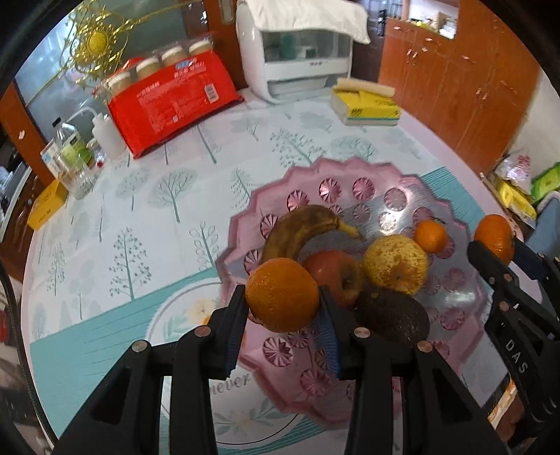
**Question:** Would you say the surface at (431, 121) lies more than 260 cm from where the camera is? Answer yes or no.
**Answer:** No.

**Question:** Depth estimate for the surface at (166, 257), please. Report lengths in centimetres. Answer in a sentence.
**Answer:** The z-distance from the camera to the surface at (166, 257) is 26.0 cm.

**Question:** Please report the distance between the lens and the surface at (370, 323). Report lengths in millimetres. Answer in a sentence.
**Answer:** The z-distance from the camera to the surface at (370, 323) is 153 mm.

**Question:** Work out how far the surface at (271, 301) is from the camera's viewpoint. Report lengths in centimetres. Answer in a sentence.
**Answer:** Seen from the camera, the surface at (271, 301) lies at a depth of 9.5 cm.

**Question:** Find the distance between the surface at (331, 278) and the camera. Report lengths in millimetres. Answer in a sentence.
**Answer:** The surface at (331, 278) is at a depth of 174 mm.

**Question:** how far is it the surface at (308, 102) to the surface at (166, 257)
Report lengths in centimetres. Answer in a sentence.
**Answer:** The surface at (166, 257) lies at a distance from the surface at (308, 102) of about 45.4 cm.

